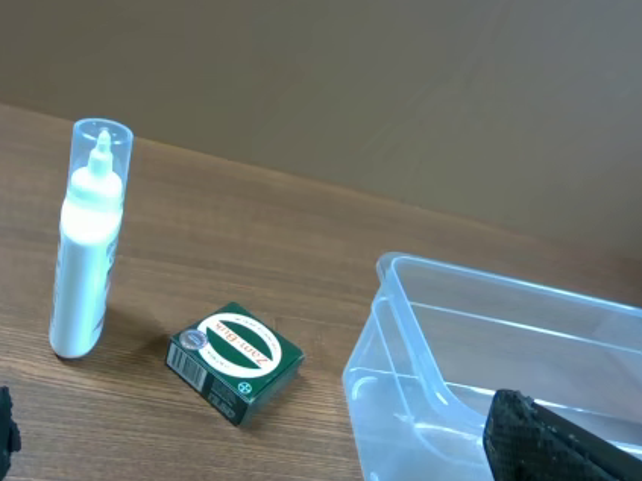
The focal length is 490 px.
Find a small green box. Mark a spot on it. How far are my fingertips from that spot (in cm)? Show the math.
Where the fingertips would meet: at (248, 415), depth ≈ 9.5 cm
Small green box: at (232, 358), depth ≈ 29.8 cm
Ahead = object depth - fingertip depth = 29.8 - 9.5 = 20.3 cm
Right of the fingertips ≈ -1.1 cm
Down from the fingertips ≈ 3.8 cm
Total distance = sqrt(ahead^2 + right^2 + down^2) = sqrt(20.3^2 + (-1.1)^2 + 3.8^2) = 20.7 cm
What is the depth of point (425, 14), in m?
0.529
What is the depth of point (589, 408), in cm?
39.0
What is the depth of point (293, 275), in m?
0.440
